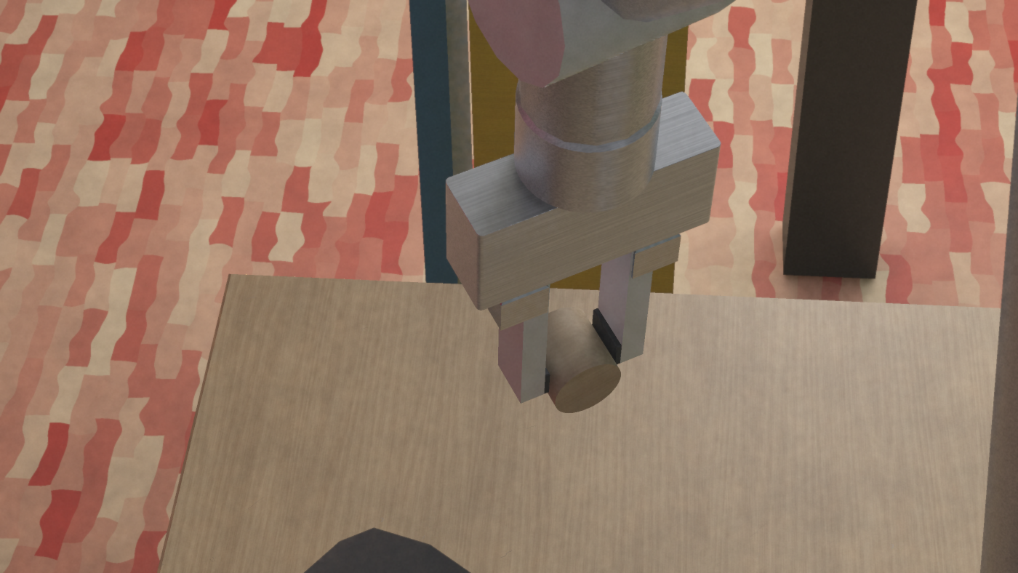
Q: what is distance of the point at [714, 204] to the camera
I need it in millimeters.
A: 2539
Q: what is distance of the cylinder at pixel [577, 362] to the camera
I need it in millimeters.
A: 913
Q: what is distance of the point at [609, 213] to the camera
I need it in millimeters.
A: 829
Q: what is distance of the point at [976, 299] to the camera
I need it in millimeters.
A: 2422
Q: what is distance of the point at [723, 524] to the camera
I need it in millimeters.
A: 1076
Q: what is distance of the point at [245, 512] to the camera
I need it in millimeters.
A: 1086
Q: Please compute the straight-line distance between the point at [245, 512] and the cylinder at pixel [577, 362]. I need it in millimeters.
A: 252
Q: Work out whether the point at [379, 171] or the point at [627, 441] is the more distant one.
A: point at [379, 171]
